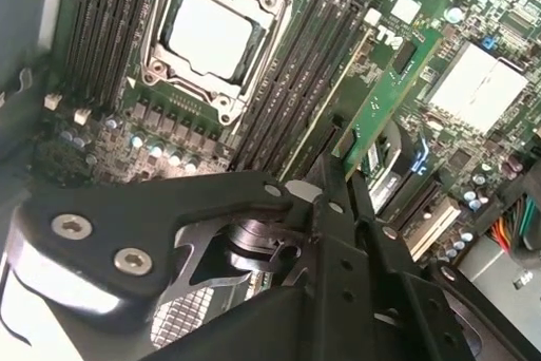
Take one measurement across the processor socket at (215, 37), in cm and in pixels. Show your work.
Real size ≈ 7.7 cm
Edges: (151, 20), (273, 54)
Apparent size = √((273 - 151)² + (54 - 20)²) = 127 px
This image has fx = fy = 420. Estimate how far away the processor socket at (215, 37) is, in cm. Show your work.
Depth = focal length · real size / apparent size = 420 · 7.7 / 127 = 25.5 cm
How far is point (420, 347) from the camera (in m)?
0.09
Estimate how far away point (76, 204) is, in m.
0.08
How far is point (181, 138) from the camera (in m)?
0.29
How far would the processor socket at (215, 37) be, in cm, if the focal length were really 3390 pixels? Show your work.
Depth = focal length · real size / apparent size = 3390 · 7.7 / 127 = 205.5 cm
